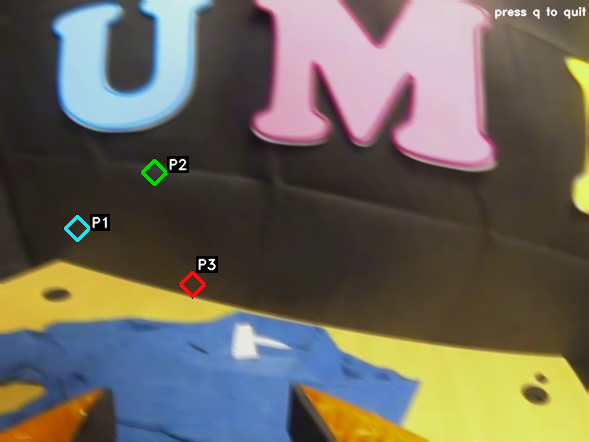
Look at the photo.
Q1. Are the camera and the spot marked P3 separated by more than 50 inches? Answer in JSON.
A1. {"answer": false}

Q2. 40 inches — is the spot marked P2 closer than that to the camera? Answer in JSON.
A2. {"answer": true}

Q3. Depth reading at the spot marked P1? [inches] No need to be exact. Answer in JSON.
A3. {"answer_in": 26}

